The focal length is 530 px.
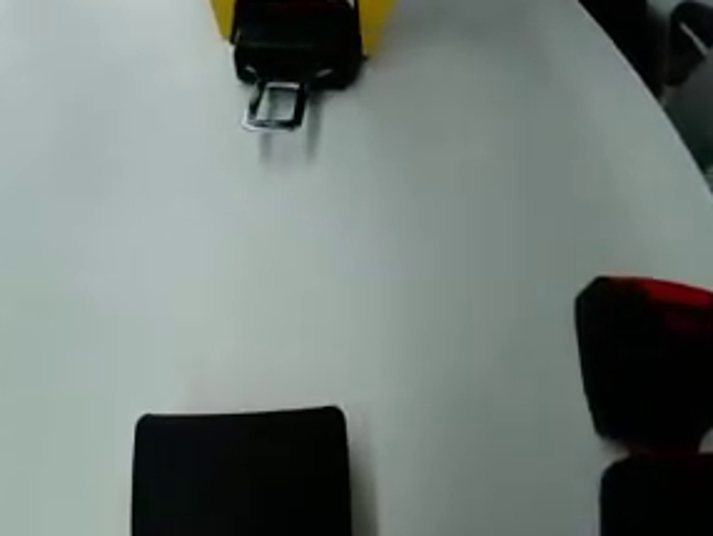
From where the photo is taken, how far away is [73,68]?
0.233 m

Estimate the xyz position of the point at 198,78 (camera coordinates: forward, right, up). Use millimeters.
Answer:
(224, -68, 89)

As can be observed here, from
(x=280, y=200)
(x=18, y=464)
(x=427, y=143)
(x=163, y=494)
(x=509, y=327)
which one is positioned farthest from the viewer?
(x=427, y=143)

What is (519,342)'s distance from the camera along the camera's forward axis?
161 millimetres

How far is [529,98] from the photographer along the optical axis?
230 mm

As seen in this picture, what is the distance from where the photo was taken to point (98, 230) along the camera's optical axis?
17.5 centimetres

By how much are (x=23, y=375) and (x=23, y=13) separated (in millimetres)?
277

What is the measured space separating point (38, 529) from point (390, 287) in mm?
131

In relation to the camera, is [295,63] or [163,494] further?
[295,63]

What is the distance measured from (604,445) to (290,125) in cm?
15.9

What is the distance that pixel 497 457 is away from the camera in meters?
0.141

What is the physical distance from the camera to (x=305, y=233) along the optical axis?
17.8 cm

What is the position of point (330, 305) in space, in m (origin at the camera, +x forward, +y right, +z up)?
(0.163, -0.008, -0.012)

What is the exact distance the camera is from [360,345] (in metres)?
0.157

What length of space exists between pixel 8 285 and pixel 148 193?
0.205ft

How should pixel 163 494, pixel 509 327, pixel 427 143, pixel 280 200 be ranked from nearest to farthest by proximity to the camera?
1. pixel 163 494
2. pixel 509 327
3. pixel 280 200
4. pixel 427 143

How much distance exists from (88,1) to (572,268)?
1.017 ft

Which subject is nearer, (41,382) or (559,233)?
(41,382)

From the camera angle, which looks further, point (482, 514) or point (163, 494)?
point (482, 514)

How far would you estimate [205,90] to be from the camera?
0.219 metres

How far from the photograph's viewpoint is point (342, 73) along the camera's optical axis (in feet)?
0.702

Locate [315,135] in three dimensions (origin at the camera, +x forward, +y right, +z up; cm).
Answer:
(20.4, -1.5, 5.2)

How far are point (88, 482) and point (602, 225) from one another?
200 mm
